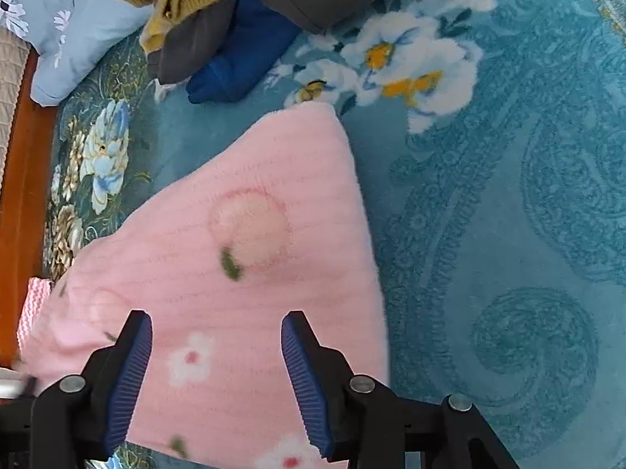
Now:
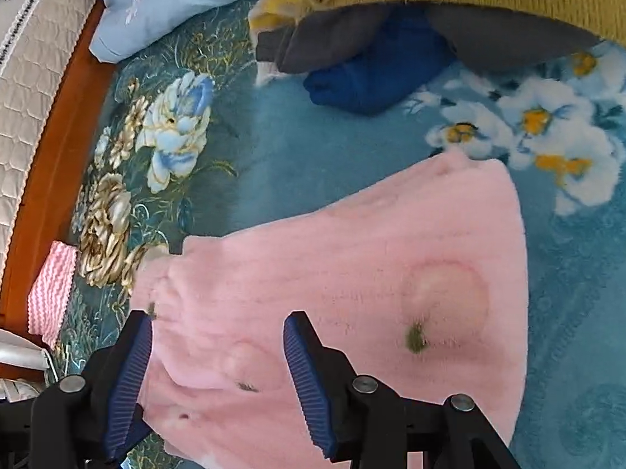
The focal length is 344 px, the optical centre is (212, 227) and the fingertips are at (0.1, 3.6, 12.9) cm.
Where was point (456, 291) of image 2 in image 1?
[255, 216]
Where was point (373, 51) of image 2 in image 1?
[229, 43]
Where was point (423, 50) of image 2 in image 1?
[273, 28]
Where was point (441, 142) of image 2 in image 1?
[296, 104]
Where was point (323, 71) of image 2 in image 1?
[198, 73]
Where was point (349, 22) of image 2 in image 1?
[202, 26]
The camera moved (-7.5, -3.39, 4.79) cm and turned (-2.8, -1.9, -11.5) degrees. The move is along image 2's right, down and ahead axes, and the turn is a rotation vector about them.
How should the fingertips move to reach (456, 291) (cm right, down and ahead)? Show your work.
In image 1: (255, 216)
Lens distortion: too large to triangulate
Estimated depth ~ 12.3 cm
Right of the camera ~ 10.9 cm
Down from the camera ~ 2.8 cm
Offset = (right, down, depth) - fingertips = (10.9, 2.8, 12.3) - (0.1, 3.6, 12.9) = (10.8, -0.8, -0.6) cm
Is that point where the fingertips would close? no
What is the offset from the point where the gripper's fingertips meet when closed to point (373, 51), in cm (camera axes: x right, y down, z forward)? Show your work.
In image 1: (229, 43)
Lens distortion: too large to triangulate
Estimated depth ~ 24.5 cm
Right of the camera ~ 13.9 cm
Down from the camera ~ -15.2 cm
Offset = (right, down, depth) - fingertips = (13.9, -15.2, 24.5) - (0.1, 3.6, 12.9) = (13.8, -18.8, 11.6) cm
Is that point where the fingertips would close? no
